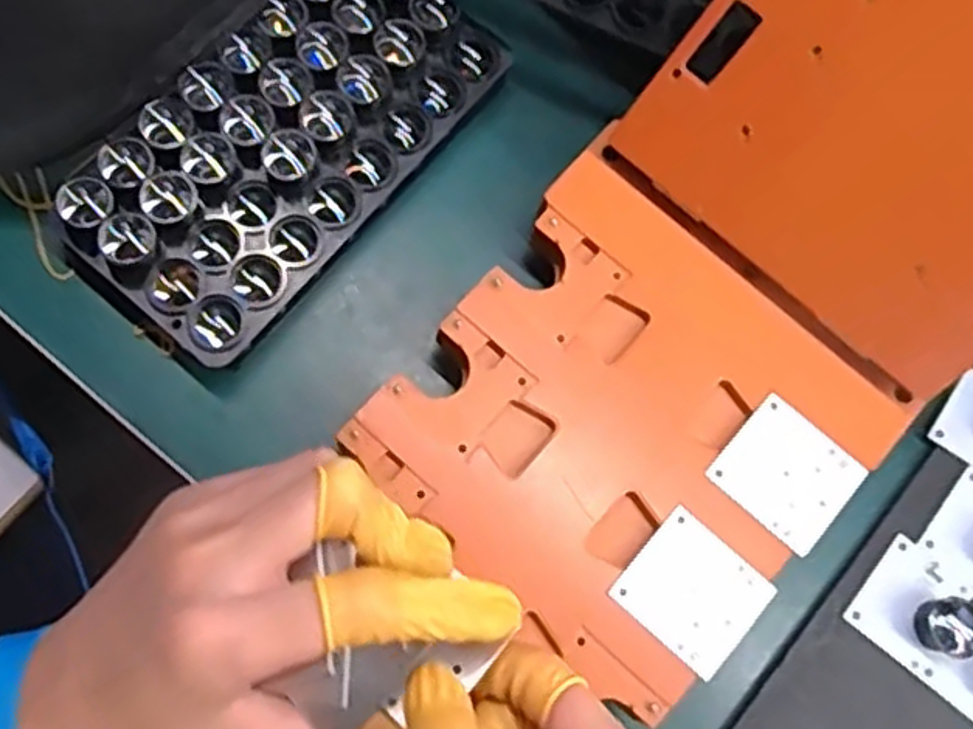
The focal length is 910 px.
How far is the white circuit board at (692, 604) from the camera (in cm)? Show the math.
Edge pixels: (640, 549), (743, 638)
True span ≈ 5.1 cm
Apparent span = √((743 − 640)² + (638 − 549)²) = 136 px
Depth = focal length × true span ÷ apparent span = 910 × 5.1 ÷ 136 = 34.1 cm
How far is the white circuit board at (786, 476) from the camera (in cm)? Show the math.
Edge pixels: (734, 434), (835, 519)
True span ≈ 5.1 cm
Apparent span = √((835 − 734)² + (519 − 434)²) = 132 px
Depth = focal length × true span ÷ apparent span = 910 × 5.1 ÷ 132 = 35.2 cm
